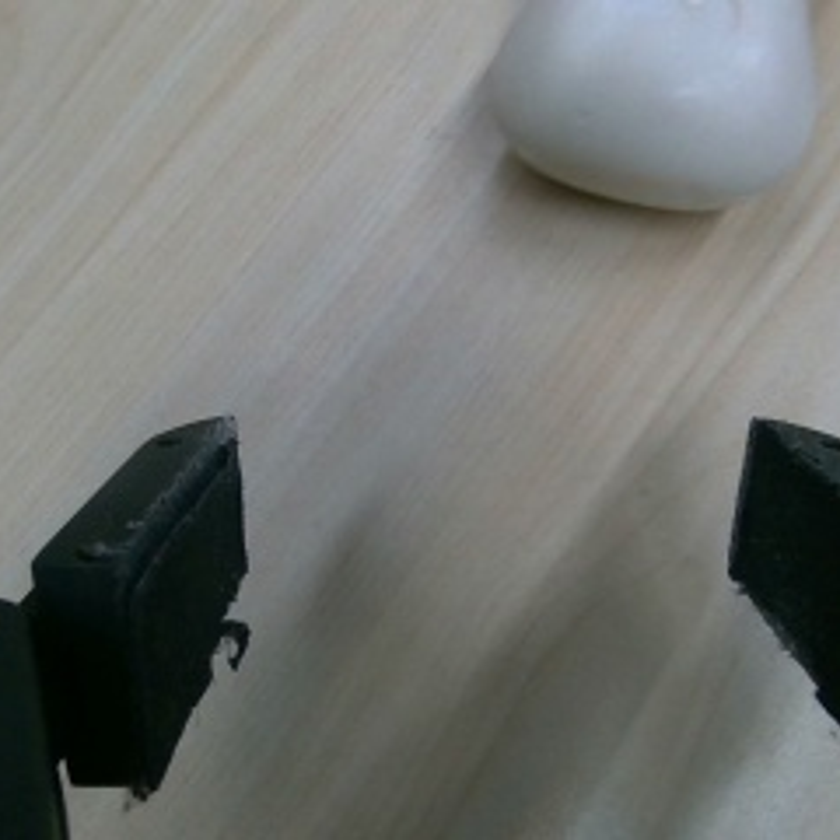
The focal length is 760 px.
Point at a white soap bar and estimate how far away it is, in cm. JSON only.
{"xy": [652, 96], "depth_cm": 11.0}
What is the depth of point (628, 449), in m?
0.128
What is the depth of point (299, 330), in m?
0.137
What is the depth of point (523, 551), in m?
0.125
